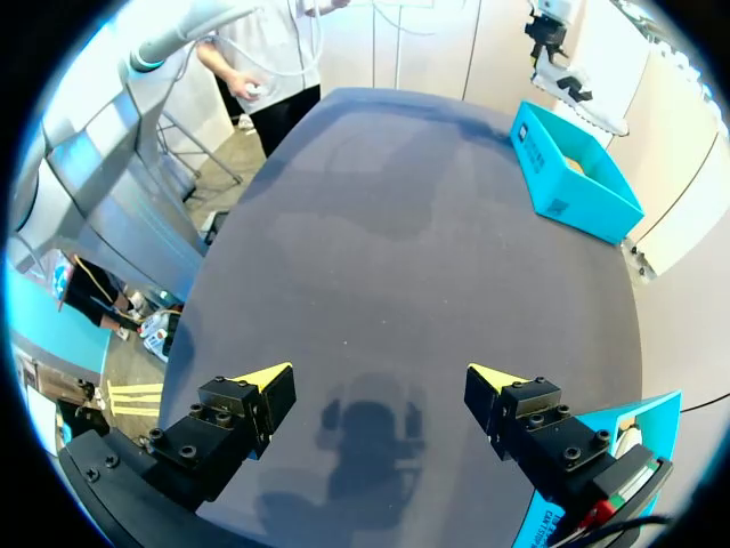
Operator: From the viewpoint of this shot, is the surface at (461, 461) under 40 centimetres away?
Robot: yep
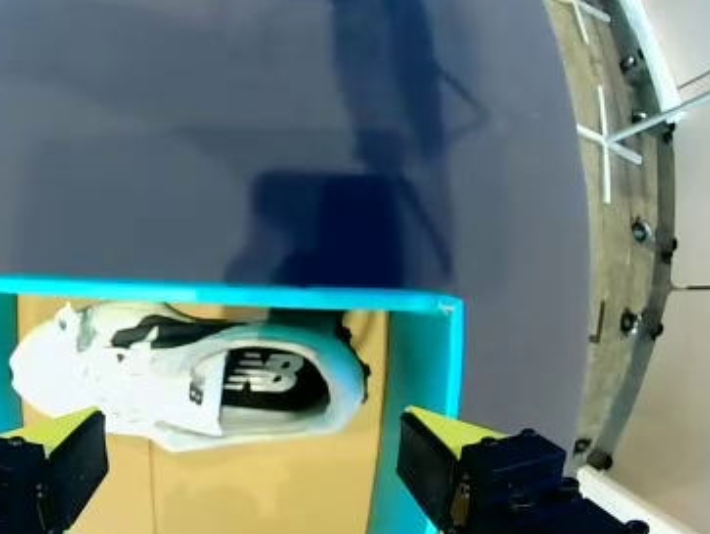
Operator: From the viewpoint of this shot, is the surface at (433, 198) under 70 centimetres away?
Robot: yep
